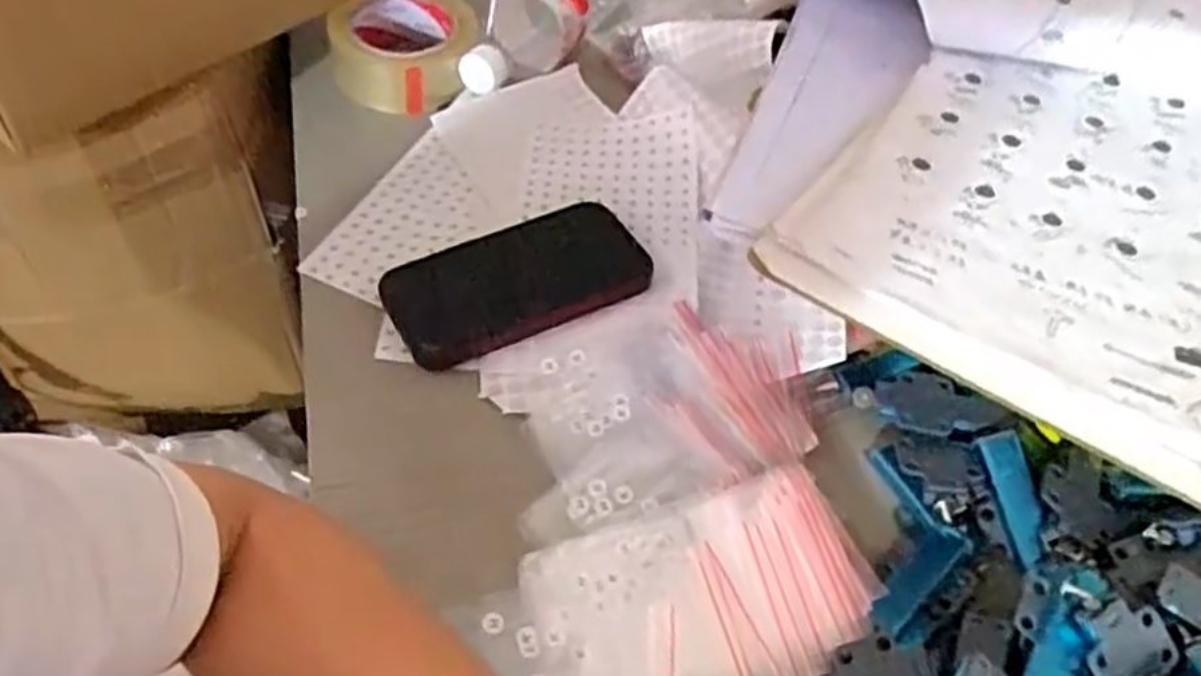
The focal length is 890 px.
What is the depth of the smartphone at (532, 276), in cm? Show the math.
Opposite edges: (394, 330), (633, 238)
Real size across the line of sight ≈ 16.0 cm
Apparent size = √((633 − 394)² + (330 − 238)²) = 256 px
Depth = focal length × real size ÷ apparent size = 890 × 16.0 ÷ 256 = 55.6 cm
